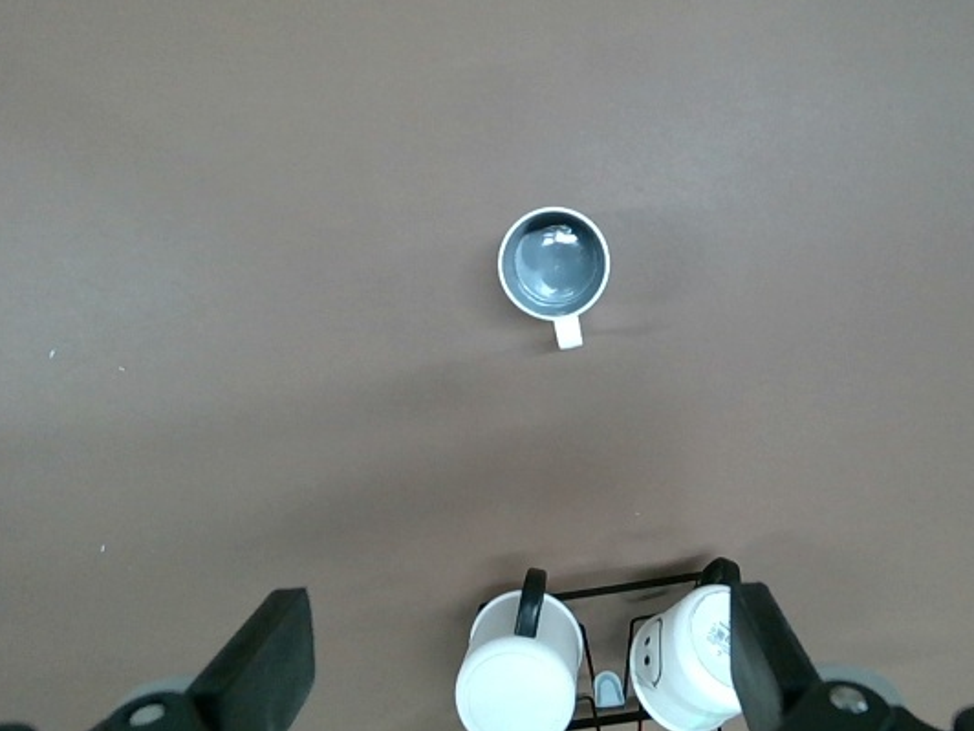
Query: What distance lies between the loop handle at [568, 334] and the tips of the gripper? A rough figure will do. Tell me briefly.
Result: The gap between the jaw tips and the loop handle at [568, 334] is about 0.40 m.
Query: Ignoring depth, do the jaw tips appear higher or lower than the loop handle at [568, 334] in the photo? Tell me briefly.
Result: In the photo, the jaw tips appear lower than the loop handle at [568, 334].
